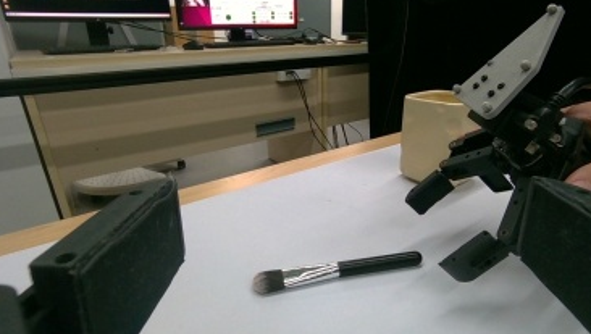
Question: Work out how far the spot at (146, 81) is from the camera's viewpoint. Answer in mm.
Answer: 1048 millimeters

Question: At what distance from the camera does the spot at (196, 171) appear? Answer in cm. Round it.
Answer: 218 centimeters

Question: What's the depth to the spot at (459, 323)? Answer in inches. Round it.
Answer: 9 inches

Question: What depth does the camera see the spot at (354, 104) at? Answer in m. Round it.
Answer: 1.85 meters

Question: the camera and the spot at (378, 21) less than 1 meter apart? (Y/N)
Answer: N

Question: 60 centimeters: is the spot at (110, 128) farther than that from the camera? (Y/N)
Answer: Y

